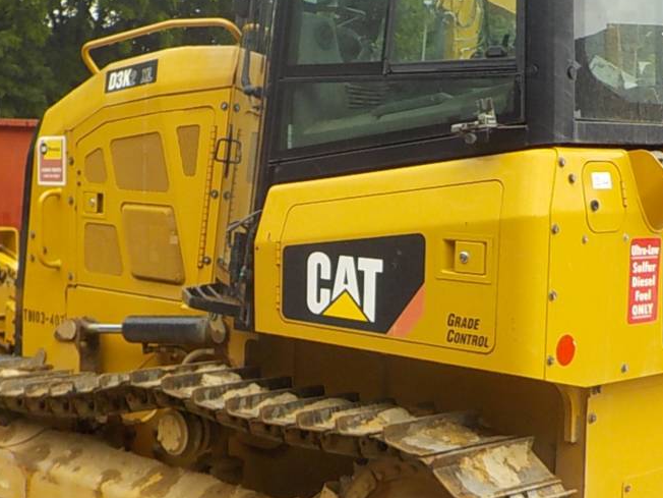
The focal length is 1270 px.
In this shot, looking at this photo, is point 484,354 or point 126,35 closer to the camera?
point 484,354

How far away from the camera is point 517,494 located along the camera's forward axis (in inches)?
142

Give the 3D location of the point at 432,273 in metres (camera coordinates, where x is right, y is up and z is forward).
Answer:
(0.30, -0.07, 3.76)

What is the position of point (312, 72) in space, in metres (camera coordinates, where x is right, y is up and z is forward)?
(-0.06, 0.59, 4.32)

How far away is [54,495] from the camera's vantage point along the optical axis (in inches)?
202

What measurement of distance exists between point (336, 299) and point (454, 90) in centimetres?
77

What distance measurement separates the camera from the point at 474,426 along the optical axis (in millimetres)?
3978

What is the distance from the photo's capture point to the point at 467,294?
12.0 ft

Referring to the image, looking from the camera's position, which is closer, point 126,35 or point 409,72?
point 409,72

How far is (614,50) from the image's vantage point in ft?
12.6

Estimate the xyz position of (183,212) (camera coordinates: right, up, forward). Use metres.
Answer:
(-0.61, 0.15, 5.22)

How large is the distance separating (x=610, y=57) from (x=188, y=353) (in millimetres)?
2184

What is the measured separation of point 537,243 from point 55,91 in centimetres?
2993

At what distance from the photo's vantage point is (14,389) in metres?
5.31

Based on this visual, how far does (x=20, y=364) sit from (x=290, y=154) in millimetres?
2134

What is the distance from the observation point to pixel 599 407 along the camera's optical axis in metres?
3.94

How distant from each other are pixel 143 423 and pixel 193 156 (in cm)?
112

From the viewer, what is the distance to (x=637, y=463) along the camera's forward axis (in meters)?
4.10

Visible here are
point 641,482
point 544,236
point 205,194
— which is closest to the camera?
point 544,236

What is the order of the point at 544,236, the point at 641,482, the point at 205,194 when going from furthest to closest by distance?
the point at 205,194, the point at 641,482, the point at 544,236

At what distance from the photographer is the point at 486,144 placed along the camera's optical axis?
12.1 feet

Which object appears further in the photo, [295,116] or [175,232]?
[175,232]

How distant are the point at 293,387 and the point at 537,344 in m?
1.33
